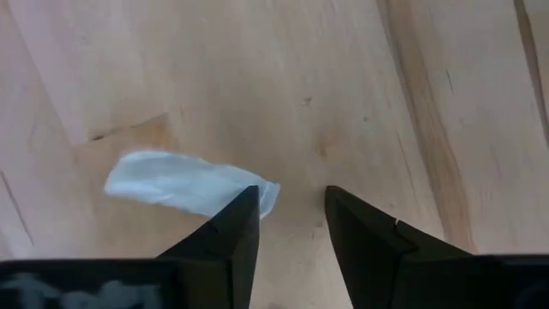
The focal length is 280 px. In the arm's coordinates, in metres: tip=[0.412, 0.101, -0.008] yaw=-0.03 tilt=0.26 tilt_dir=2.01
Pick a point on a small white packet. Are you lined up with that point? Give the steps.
Small white packet: at (184, 184)
Where the gripper would land: (299, 200)
Offset right in the image: about -0.044 m
Offset up in the image: about 0.006 m
Image right, in the arm's axes = (cos(yaw), sin(yaw)) = (cos(-0.03), sin(-0.03)) = (1.000, -0.030)
Image up, in the arm's axes = (-sin(yaw), cos(yaw)) = (0.030, 1.000)
Move = offset right * image right + offset up * image up = -0.044 * (1.000, -0.030) + 0.006 * (0.030, 1.000) = (-0.044, 0.007) m
New position = tip + move = (0.412, 0.101) + (-0.044, 0.007) = (0.368, 0.108) m
Length of the move = sqrt((-0.044)^2 + 0.007^2) = 0.045 m
Lined up (within 0.02 m)? 0.045 >= 0.02, so no
